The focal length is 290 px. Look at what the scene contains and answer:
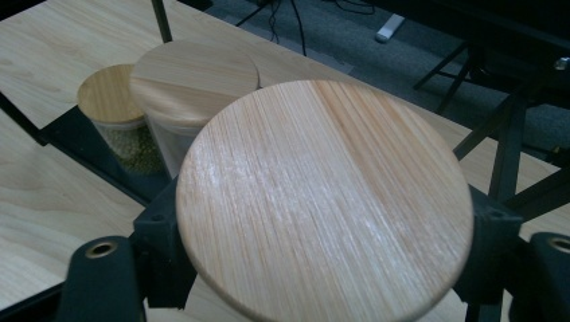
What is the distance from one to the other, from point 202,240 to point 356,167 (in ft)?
0.128

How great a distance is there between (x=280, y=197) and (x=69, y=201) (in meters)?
0.306

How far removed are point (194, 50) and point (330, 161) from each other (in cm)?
13.4

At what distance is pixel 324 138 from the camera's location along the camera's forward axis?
75 mm

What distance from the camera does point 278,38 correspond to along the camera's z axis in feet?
5.554

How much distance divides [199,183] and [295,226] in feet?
0.080

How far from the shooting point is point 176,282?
0.075 m

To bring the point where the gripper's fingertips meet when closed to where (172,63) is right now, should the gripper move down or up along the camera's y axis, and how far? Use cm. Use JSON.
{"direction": "up", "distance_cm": 6.2}

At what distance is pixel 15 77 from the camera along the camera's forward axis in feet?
1.180

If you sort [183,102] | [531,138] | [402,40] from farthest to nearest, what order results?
[402,40] > [531,138] > [183,102]

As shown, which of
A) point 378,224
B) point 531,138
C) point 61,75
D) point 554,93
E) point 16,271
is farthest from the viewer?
point 531,138

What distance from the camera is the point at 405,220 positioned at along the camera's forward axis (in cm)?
6.3

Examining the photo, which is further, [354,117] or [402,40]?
[402,40]

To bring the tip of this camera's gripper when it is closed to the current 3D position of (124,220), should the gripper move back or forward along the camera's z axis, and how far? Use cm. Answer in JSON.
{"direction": "forward", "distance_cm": 16.5}

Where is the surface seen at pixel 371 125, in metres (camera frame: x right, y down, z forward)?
(0.023, -0.009, 0.078)

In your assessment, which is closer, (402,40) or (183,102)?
(183,102)

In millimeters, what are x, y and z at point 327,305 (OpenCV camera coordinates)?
(8, 26, 53)

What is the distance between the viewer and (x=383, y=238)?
0.198 feet

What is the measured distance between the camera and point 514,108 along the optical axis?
0.258 m

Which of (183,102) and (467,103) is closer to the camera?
(183,102)

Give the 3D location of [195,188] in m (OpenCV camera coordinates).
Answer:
(-0.020, 0.006, 0.067)

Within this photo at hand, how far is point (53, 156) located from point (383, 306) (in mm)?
376

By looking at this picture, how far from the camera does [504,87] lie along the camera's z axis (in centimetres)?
91.7

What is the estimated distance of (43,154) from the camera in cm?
31.4

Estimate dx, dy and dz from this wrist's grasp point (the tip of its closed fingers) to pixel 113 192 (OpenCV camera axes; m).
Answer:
(-0.181, 0.025, 0.181)

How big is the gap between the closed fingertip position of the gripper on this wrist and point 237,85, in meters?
0.074

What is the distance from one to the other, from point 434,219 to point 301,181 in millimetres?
30
